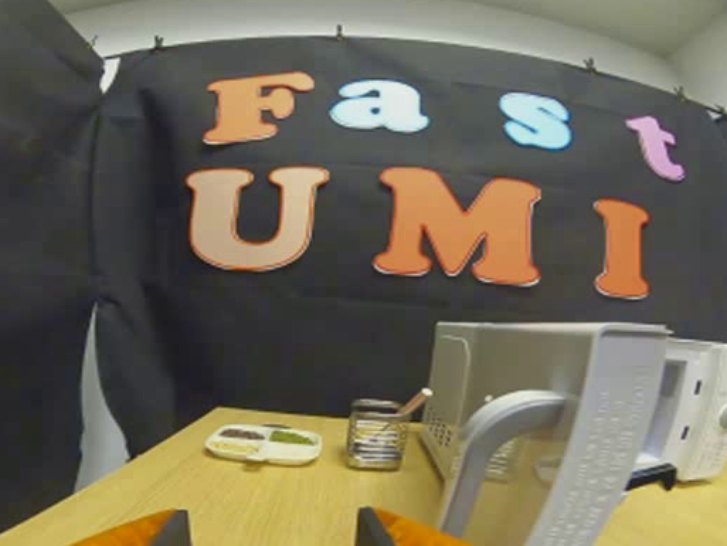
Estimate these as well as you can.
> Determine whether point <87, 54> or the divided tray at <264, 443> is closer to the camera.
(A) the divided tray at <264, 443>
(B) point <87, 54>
A
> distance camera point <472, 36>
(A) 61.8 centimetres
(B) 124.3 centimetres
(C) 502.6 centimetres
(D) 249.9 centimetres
B
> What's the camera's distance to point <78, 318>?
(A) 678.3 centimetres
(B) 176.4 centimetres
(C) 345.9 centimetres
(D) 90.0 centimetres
D
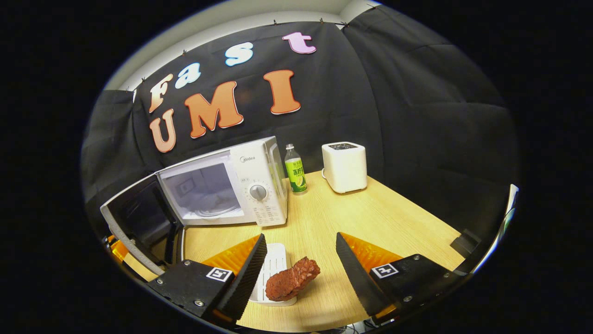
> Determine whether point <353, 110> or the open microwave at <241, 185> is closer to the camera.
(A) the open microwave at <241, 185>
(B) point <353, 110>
A
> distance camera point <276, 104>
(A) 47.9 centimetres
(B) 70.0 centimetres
B
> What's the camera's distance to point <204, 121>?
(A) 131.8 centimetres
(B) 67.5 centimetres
B
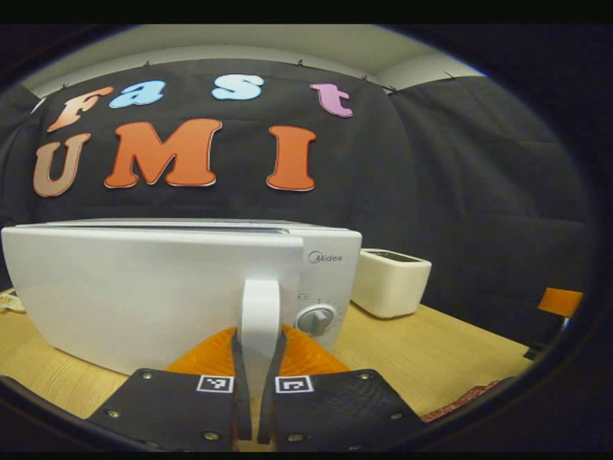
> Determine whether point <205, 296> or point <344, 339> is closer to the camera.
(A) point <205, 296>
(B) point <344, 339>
A
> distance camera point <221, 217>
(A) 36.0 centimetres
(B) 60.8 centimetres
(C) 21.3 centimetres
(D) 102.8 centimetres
B
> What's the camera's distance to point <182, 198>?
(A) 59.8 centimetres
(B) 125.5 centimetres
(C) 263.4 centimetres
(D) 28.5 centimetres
A
